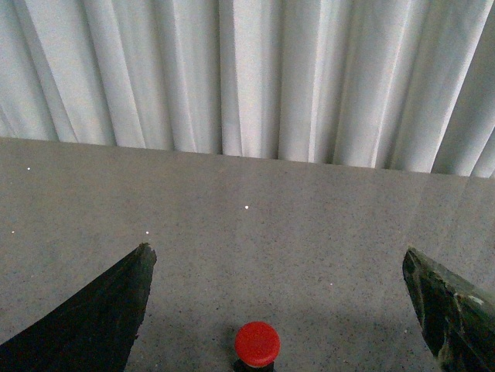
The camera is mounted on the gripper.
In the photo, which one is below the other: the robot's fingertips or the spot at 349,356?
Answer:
The spot at 349,356.
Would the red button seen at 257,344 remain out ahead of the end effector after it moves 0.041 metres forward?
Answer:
Yes.
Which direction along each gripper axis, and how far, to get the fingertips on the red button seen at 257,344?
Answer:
Left by 0.001 metres / down by 0.164 metres / forward by 0.077 metres.
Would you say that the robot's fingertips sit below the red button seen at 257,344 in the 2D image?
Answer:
No.
